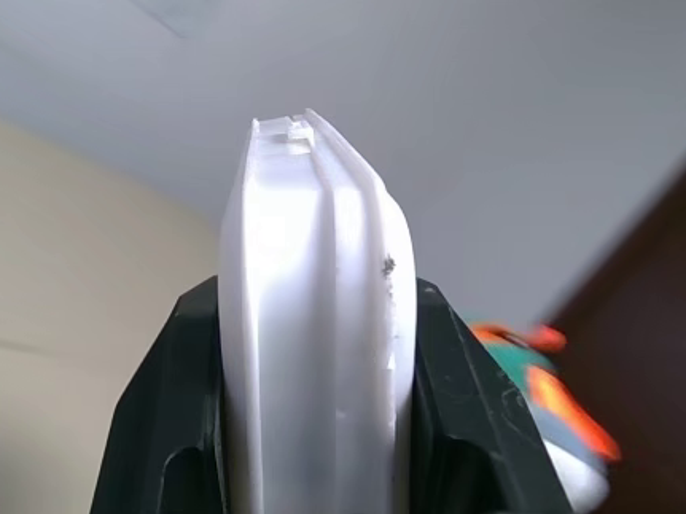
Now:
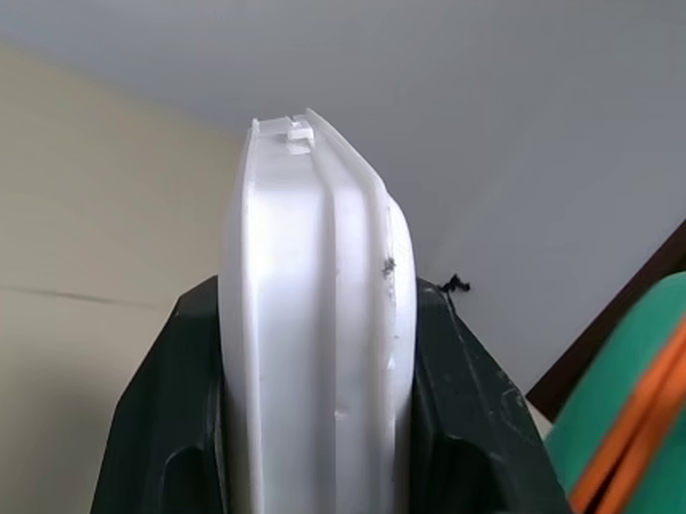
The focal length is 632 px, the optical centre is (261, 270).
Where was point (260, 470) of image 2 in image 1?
moved
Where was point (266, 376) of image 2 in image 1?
moved
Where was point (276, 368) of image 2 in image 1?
moved
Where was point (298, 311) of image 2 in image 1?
moved
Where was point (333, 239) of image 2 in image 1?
moved
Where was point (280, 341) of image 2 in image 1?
moved
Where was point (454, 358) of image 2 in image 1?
on the gripper
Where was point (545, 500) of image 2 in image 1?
on the gripper
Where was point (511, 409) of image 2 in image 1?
on the gripper
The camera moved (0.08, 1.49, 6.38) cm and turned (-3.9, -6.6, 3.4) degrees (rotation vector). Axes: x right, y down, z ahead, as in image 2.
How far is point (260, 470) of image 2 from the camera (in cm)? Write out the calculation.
Same point in image 1: it moved, so can't triangulate
Depth ≈ 8.4 cm
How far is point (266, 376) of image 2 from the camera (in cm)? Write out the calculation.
Same point in image 1: it moved, so can't triangulate
Depth ≈ 8.3 cm
